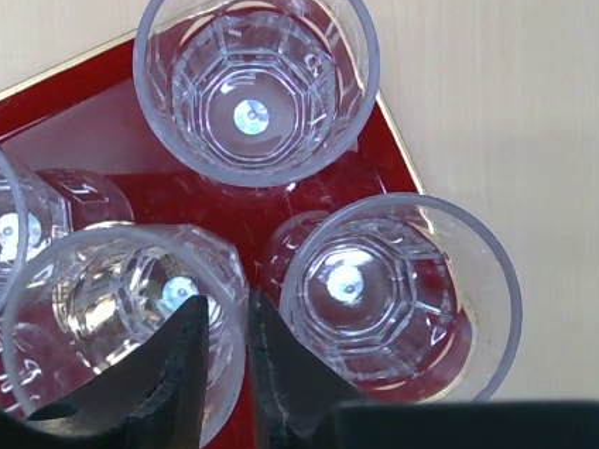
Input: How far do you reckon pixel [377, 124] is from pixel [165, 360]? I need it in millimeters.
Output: 141
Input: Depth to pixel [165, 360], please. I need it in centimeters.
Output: 9.5
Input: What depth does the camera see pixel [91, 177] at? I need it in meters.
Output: 0.205
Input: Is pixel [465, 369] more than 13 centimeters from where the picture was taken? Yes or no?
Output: yes
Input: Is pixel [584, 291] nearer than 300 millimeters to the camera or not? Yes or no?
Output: yes
